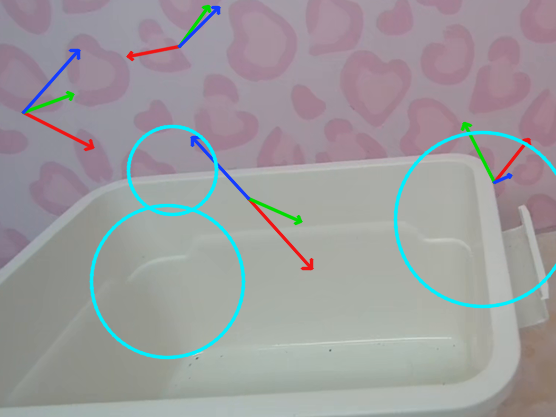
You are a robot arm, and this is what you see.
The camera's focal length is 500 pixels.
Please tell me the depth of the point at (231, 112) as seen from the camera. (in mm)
566 mm.
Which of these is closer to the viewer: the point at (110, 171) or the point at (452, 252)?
The point at (452, 252).
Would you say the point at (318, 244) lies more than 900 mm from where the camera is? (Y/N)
N.
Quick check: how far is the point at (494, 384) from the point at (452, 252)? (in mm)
217 mm.
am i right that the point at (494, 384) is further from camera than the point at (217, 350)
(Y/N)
N.
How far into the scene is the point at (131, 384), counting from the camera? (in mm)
460 mm.
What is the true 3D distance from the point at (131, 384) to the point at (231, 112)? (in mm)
261 mm.
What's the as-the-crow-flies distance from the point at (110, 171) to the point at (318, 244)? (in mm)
274 mm.
